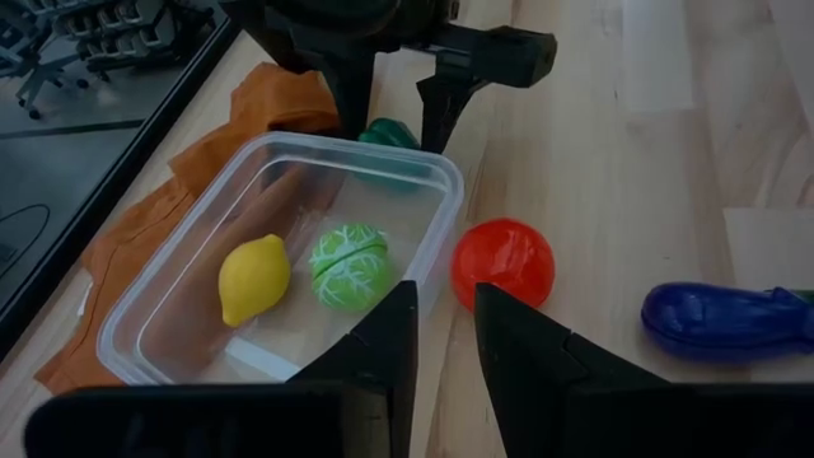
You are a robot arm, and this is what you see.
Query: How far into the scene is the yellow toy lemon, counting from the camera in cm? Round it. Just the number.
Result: 26
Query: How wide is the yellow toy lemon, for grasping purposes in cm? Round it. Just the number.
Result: 5
